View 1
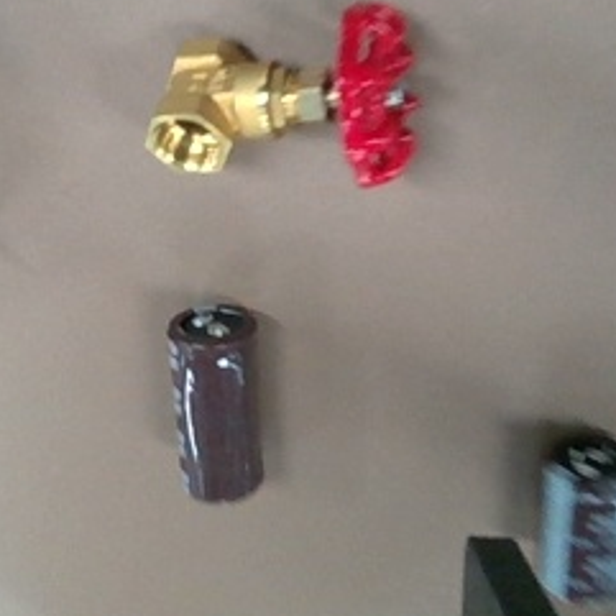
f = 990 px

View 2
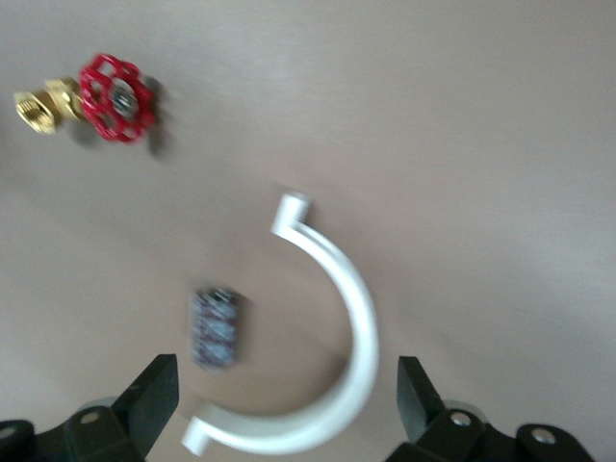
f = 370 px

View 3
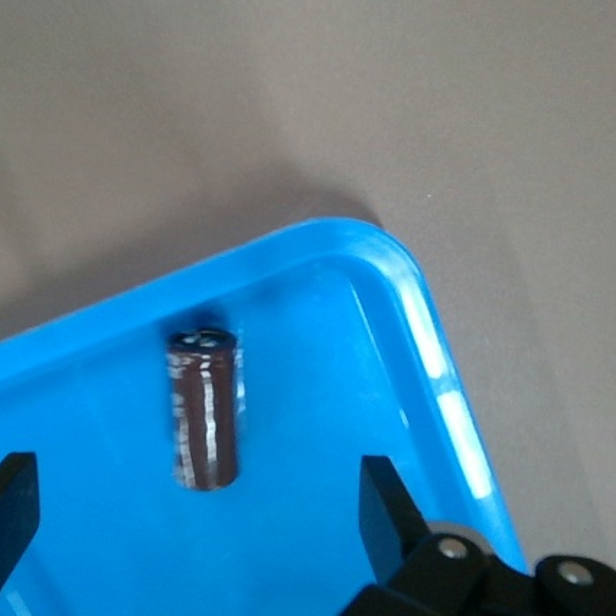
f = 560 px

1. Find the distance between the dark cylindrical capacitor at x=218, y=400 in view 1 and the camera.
around 326 mm
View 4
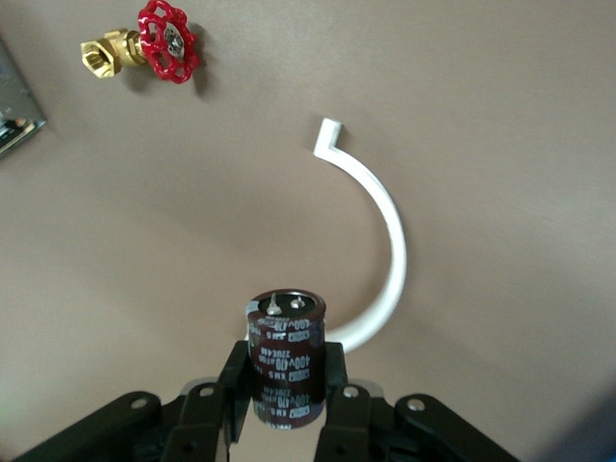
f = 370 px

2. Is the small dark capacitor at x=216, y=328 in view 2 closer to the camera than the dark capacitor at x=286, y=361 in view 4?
no
